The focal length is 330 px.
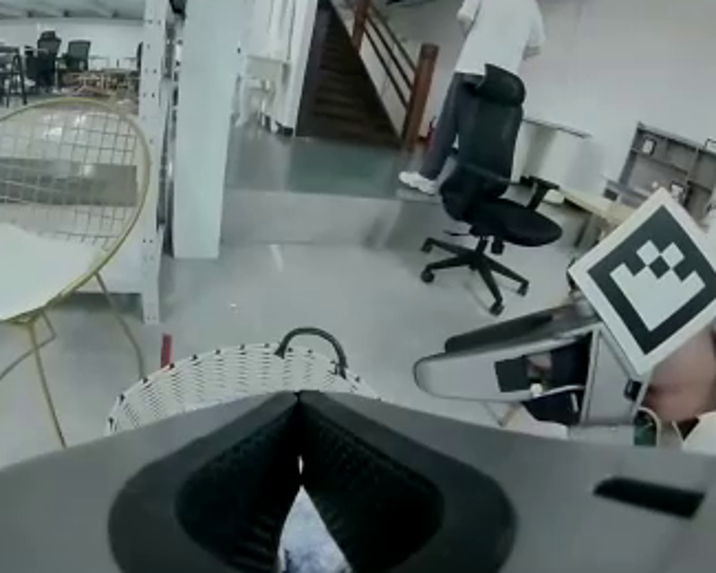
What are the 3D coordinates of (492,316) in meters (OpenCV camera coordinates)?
(0.657, 0.154, 1.648)

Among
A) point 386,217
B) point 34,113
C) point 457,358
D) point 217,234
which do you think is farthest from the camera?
point 386,217

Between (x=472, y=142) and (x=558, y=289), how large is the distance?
1.14 metres

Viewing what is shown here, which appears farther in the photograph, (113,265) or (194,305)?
(194,305)

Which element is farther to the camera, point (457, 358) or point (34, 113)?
point (34, 113)

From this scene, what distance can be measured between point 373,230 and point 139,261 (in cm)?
130.8

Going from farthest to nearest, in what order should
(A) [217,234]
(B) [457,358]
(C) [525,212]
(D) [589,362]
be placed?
(C) [525,212] → (A) [217,234] → (B) [457,358] → (D) [589,362]

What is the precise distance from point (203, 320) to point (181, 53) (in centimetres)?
98.4

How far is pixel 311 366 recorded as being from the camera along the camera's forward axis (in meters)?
0.57

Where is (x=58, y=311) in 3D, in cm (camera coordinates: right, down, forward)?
(-100.4, 13.0, 86.9)

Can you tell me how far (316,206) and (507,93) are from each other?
3.931 feet

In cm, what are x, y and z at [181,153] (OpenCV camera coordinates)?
(-67.7, -51.0, 109.9)

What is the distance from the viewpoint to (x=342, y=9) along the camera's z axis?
15.696 ft

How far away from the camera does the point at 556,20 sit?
2.90 meters

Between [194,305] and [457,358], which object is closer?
[457,358]

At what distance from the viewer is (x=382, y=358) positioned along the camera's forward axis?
48.08 inches

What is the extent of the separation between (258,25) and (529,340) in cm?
514.0

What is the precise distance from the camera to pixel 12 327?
73.4 centimetres

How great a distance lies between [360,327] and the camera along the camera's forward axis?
1.33 m

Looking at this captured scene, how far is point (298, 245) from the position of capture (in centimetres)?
175.1

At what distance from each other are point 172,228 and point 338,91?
338.5 cm

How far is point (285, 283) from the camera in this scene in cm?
143.5

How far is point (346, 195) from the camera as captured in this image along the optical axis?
1781 millimetres
